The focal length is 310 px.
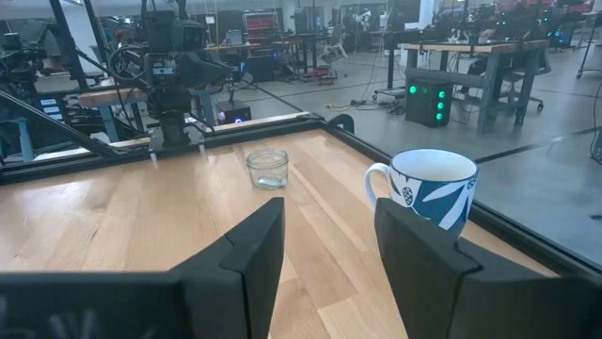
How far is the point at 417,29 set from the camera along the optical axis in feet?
12.177

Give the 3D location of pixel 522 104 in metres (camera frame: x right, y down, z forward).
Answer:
(2.417, -0.727, 3.296)

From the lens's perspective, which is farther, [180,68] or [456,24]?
[456,24]

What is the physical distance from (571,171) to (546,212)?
0.754 metres

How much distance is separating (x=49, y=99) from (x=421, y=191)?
2336 millimetres

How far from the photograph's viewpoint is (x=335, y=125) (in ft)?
2.560

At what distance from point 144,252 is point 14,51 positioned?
2.150 metres

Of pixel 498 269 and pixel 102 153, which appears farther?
pixel 102 153

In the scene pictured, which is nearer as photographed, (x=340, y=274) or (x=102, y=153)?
(x=340, y=274)

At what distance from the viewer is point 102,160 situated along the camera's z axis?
681mm

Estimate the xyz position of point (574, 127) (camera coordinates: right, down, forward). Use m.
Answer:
(2.822, -0.445, 3.118)

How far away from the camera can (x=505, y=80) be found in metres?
3.374

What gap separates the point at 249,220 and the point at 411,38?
4.257 meters

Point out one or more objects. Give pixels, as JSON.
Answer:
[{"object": "small clear jar", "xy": [266, 169]}]

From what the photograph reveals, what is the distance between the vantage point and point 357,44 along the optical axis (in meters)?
4.985

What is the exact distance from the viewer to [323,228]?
0.415m

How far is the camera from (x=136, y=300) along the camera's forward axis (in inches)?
1.35

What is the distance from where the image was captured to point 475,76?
10.253 ft
